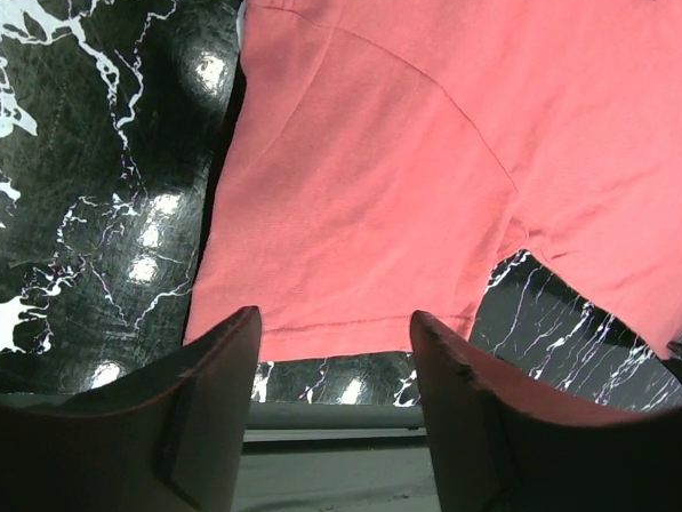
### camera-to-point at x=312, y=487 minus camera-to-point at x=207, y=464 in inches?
~9.3 in

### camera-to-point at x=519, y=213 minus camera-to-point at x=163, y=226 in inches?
~3.7 in

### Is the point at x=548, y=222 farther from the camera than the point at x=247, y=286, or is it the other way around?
the point at x=548, y=222

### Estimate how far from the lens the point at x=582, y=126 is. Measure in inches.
~10.9 in

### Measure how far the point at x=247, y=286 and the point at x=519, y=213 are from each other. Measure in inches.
~7.0 in

